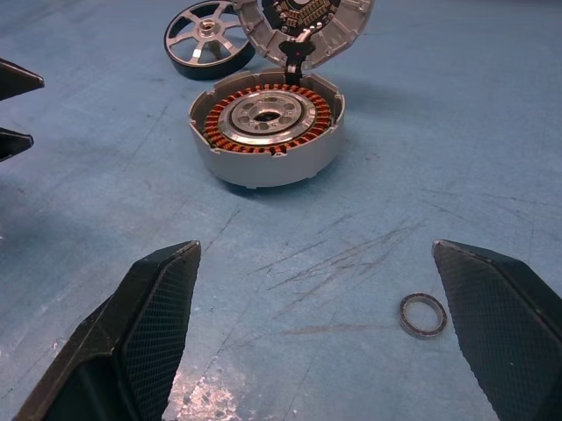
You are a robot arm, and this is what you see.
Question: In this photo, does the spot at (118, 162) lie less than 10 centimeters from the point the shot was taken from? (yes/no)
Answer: no

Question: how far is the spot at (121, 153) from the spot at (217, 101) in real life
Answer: roughly 77 millimeters

